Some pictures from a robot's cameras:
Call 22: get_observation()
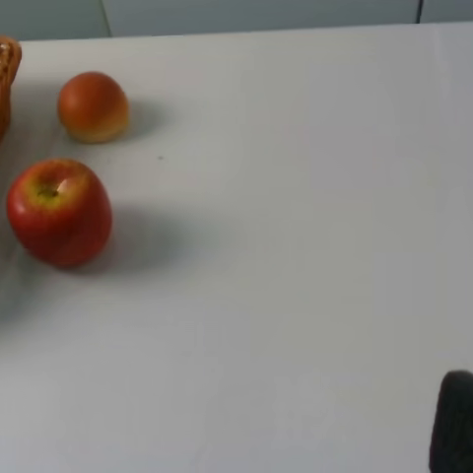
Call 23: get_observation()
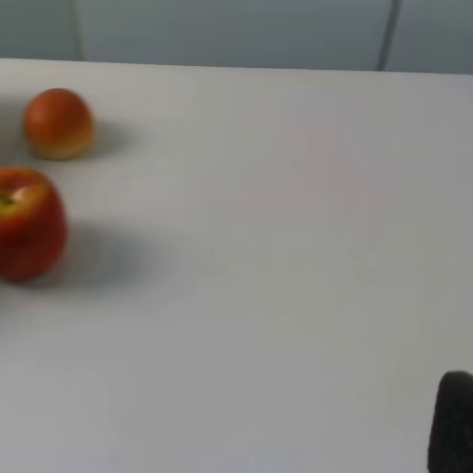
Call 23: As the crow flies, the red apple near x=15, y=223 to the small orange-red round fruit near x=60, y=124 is 15.4 centimeters.
